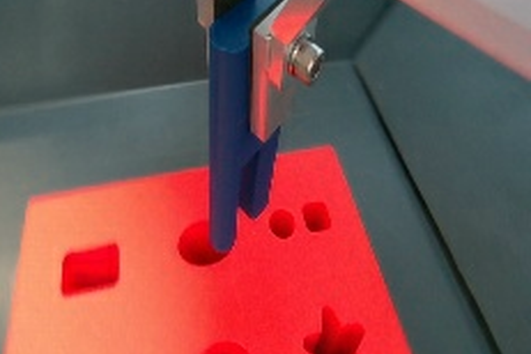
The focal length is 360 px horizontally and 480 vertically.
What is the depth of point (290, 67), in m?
0.116
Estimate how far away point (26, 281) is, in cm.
22.1
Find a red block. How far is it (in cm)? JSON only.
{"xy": [125, 325], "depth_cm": 21.0}
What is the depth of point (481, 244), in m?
0.273
